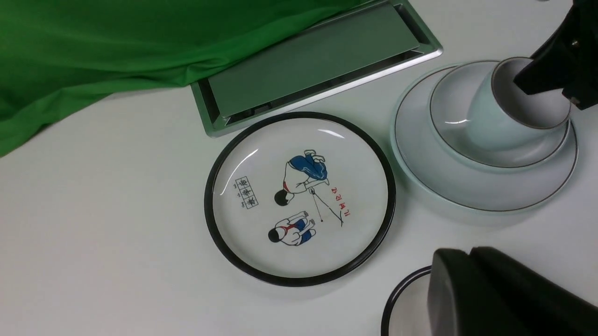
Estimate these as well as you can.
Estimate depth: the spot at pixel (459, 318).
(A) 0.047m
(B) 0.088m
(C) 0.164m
B
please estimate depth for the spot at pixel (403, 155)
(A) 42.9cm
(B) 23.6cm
A
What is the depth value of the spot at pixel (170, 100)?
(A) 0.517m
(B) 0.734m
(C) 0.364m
A
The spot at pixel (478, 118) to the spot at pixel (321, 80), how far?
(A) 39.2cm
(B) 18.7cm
B
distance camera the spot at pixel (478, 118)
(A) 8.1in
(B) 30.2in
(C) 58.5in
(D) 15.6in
D
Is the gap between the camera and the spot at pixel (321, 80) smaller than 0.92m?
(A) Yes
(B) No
A
